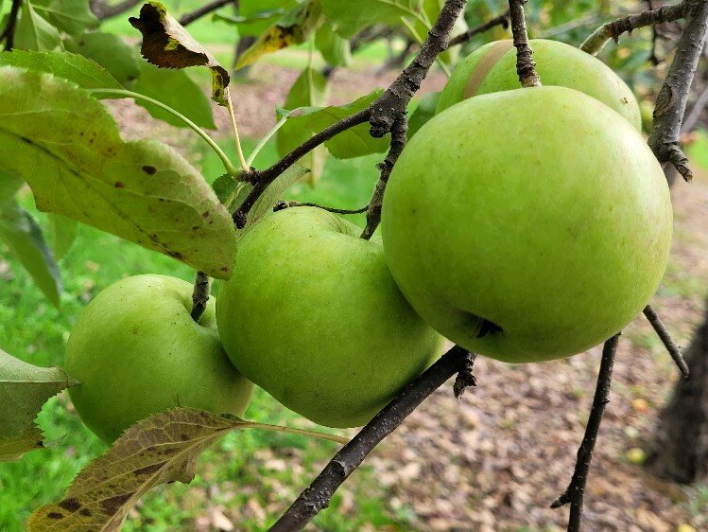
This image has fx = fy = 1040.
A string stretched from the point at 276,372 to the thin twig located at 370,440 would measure 4.6 centimeters.
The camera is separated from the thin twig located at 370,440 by 32.0 centimeters.
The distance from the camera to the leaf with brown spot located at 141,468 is 33.7 centimeters.
